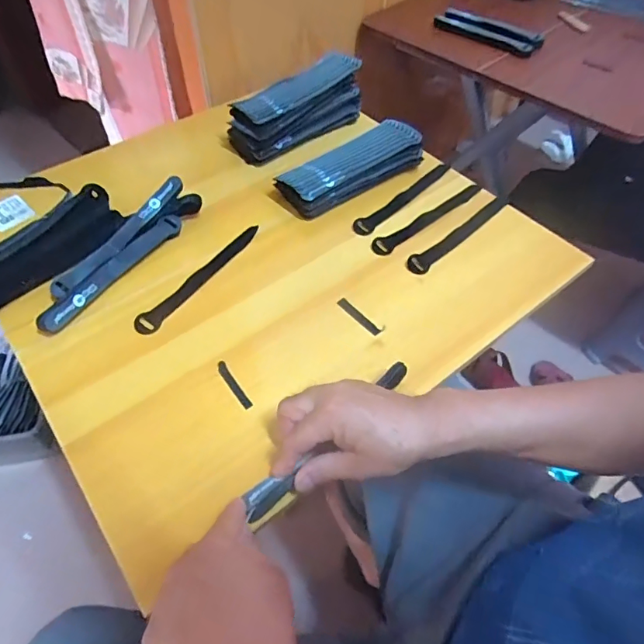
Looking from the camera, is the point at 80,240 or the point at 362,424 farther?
the point at 80,240

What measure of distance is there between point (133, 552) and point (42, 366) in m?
0.218

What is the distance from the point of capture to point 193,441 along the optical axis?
446 millimetres

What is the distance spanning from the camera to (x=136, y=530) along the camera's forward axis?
0.389 metres

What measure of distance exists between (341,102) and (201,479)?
0.566 metres

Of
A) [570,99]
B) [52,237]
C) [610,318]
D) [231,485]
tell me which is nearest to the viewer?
[231,485]

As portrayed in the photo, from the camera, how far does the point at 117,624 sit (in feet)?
1.279

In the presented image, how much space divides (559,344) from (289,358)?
0.844 m

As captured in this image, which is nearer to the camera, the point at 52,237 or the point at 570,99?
the point at 52,237

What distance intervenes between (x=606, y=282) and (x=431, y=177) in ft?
1.663

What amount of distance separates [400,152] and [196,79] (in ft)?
1.254

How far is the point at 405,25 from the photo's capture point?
0.922 m

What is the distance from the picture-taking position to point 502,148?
156.1 cm

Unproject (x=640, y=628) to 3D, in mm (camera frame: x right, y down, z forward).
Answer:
(157, 150, 234)

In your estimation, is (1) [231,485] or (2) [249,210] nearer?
(1) [231,485]

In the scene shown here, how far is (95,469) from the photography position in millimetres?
420

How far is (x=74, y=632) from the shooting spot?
37.6 cm

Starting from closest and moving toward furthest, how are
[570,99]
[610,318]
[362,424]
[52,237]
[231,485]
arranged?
[362,424], [231,485], [52,237], [570,99], [610,318]

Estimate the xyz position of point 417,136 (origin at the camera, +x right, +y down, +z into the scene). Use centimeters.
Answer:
(13.0, -25.5, 65.3)

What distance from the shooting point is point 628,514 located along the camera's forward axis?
0.317 meters

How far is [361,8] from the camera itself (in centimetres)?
114.4

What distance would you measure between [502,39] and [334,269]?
1.994ft

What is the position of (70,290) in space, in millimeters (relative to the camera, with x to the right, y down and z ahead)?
(-281, -35, 533)
